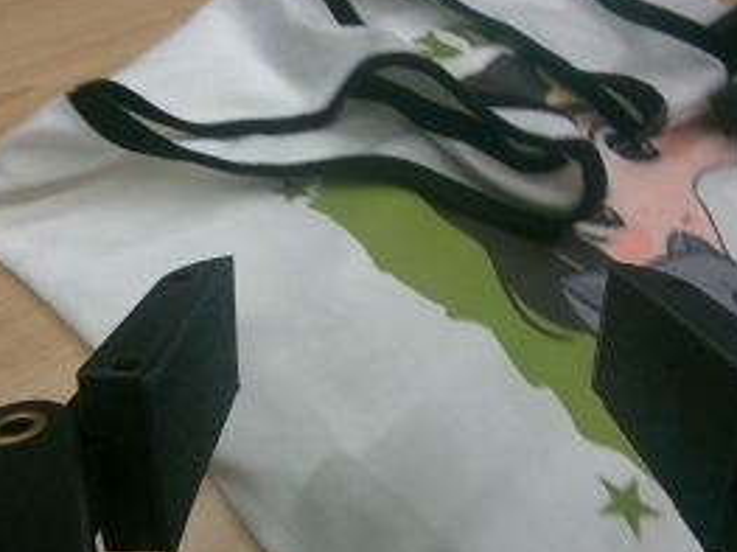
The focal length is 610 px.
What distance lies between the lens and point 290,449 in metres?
0.13

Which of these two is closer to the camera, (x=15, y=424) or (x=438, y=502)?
(x=15, y=424)

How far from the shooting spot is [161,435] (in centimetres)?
7.0

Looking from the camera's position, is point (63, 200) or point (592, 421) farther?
point (63, 200)

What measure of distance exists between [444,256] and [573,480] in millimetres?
69

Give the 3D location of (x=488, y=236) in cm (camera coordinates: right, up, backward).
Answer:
(3.6, 1.2, -18.3)

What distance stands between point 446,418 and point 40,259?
0.12m

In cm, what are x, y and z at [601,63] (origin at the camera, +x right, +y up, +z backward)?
(9.6, 8.8, -24.8)

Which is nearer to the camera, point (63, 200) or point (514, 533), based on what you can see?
point (514, 533)

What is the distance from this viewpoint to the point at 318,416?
0.457 feet

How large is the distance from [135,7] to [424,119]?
6.08 inches

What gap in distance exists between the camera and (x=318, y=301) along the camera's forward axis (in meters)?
0.16

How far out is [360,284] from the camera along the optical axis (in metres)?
0.17

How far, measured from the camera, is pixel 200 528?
13.0 cm

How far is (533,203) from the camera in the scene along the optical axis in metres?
0.19

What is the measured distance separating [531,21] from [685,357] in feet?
0.75

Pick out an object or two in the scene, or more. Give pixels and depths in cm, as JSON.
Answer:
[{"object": "black-edged shoulder straps", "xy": [354, 96], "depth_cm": 21.1}, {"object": "green star", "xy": [626, 502], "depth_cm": 13.6}]

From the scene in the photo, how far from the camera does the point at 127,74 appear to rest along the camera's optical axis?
225 mm
